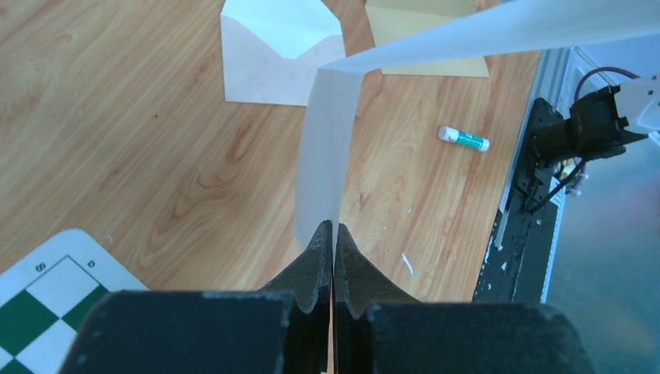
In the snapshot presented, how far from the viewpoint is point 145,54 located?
0.354 meters

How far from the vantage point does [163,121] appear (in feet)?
1.136

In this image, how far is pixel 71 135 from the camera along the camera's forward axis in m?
0.311

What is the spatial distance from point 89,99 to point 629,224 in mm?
878

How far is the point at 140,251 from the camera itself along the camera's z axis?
314mm

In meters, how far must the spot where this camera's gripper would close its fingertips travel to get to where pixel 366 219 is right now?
0.271

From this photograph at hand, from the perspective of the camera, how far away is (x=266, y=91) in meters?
0.399

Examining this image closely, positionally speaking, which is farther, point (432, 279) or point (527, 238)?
point (527, 238)

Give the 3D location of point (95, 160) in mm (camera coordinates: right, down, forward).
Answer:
(-227, -28, 315)

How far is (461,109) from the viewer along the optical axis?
20.80 inches

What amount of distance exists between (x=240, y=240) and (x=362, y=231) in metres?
0.144

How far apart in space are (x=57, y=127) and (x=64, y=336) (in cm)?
18.6

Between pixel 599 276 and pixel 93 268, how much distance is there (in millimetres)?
725

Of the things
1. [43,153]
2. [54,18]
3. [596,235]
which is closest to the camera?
[43,153]

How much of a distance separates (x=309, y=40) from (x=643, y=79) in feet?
1.373

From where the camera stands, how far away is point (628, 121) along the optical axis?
0.423m

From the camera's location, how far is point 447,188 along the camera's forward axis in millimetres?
480

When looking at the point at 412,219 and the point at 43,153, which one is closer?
the point at 43,153

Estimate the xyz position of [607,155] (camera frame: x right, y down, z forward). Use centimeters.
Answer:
(37.8, -4.9, 46.4)

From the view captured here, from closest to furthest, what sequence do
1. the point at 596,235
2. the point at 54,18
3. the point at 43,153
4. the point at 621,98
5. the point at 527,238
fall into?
1. the point at 43,153
2. the point at 54,18
3. the point at 621,98
4. the point at 527,238
5. the point at 596,235

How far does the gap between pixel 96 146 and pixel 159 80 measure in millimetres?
92

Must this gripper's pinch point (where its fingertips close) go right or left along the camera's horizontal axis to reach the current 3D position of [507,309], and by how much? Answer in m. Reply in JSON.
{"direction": "right", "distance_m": 0.019}

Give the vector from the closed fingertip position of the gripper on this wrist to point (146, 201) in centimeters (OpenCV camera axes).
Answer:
(-18.2, -0.7, 17.5)

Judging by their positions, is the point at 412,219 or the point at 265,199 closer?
the point at 265,199

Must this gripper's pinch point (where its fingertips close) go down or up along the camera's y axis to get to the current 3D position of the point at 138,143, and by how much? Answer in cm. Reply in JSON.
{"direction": "up", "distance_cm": 6.4}

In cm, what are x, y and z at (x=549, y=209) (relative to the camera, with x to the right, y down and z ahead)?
(35.4, 3.3, 55.6)

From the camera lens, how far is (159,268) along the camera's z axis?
31.7cm
